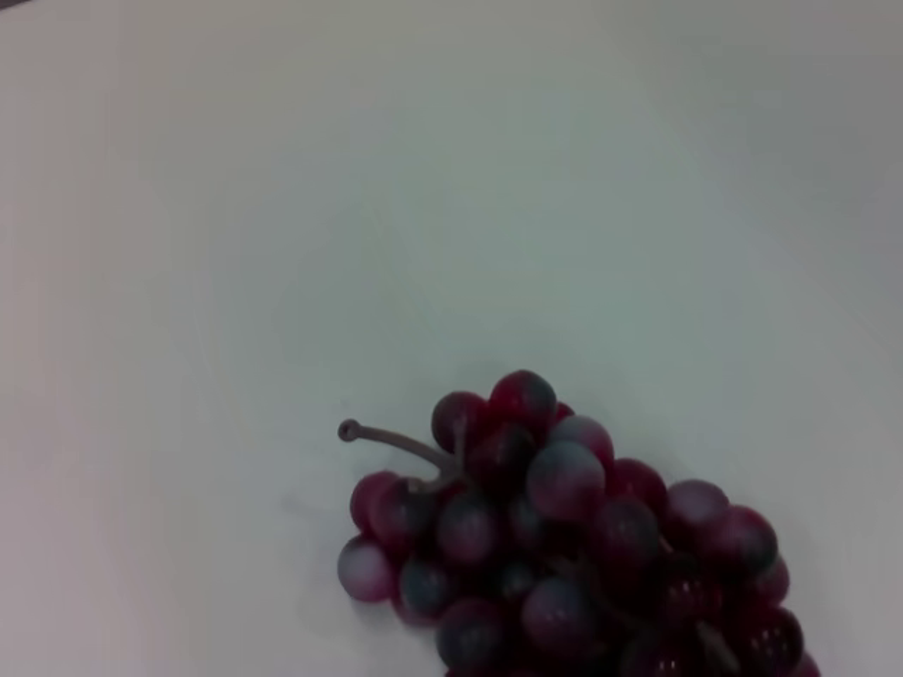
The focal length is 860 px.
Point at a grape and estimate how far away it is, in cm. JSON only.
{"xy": [565, 545], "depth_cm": 20.3}
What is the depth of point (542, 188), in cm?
30.1
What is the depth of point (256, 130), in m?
0.321
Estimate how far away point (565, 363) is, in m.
0.270
